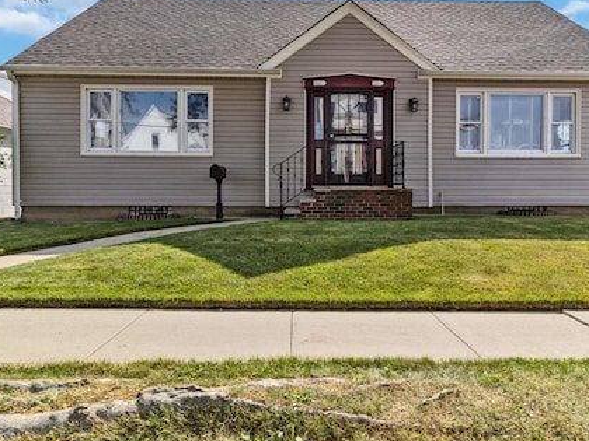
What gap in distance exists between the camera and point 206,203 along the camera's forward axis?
464 inches

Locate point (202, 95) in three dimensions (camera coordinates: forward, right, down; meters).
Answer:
(11.64, -2.24, -3.08)

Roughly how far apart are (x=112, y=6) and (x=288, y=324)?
13065mm

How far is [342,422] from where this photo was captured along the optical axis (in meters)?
2.51

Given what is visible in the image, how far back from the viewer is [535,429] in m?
2.43

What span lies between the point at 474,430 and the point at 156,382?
1919 millimetres

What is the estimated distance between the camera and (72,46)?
11.9 m

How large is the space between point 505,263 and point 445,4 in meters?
11.7

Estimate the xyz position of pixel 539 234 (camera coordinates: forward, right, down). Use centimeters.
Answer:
(805, 426, 24)

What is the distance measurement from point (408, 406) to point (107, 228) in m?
8.29

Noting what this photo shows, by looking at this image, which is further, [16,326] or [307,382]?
[16,326]

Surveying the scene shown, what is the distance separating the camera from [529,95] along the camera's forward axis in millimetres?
11505

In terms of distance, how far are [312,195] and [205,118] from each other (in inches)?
129

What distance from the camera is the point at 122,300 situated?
5.22 m

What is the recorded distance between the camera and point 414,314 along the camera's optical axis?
487 centimetres

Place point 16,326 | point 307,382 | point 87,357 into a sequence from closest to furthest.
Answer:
point 307,382, point 87,357, point 16,326

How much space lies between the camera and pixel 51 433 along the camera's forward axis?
2486 mm

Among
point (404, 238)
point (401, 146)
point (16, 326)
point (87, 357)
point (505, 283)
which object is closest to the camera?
point (87, 357)

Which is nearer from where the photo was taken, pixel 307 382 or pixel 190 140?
pixel 307 382

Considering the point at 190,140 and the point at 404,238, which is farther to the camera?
the point at 190,140

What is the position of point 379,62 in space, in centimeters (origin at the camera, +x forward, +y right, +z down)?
(1120, 206, -385)

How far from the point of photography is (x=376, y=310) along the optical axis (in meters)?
5.01

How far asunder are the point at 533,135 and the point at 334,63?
5.40m
